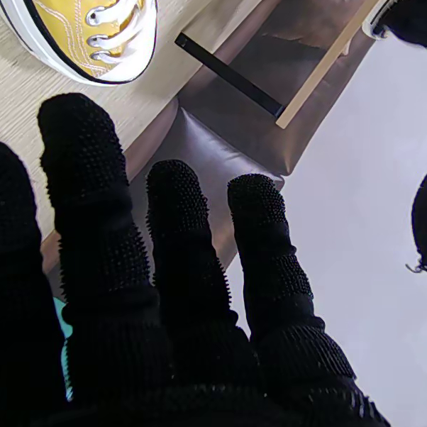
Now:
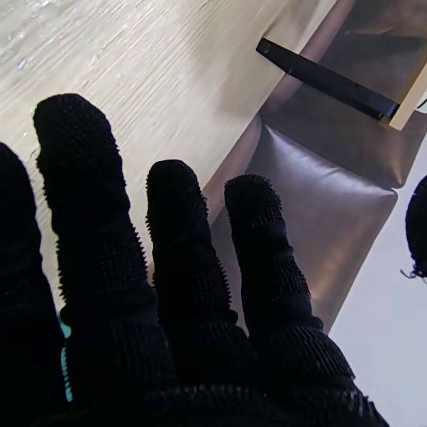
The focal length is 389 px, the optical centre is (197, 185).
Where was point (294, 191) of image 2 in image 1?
[199, 169]
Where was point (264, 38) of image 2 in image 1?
[182, 33]
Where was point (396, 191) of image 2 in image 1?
[283, 178]
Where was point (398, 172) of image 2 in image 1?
[287, 162]
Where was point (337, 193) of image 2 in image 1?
[234, 175]
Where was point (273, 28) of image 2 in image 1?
[192, 25]
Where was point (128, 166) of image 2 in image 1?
hidden
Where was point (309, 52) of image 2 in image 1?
[224, 51]
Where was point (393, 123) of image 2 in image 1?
[278, 122]
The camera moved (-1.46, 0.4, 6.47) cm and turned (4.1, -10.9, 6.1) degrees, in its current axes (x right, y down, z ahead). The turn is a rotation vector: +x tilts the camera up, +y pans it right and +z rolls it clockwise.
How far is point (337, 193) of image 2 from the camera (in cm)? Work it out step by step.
Same point in image 1: (234, 175)
Lens distortion: small
Without the rotation = (234, 175) rotated by (-4.1, 10.9, -6.1) degrees = (311, 195)
Parallax in x = 311 − 337 = -26 px
Pixels from centre = 311 − 197 = 114 px
Depth = (focal length × move right − pixels from centre × move ahead) ÷ parallax = (389 × (-1.46) − 114 × 6.47) ÷ (-26) = (-567.94 − 737.58) ÷ (-26) = -1305.52 ÷ (-26) = 50.2 cm
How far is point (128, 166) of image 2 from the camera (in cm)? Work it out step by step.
Same point in image 1: hidden, so can't triangulate
Depth ≈ 29.9 cm
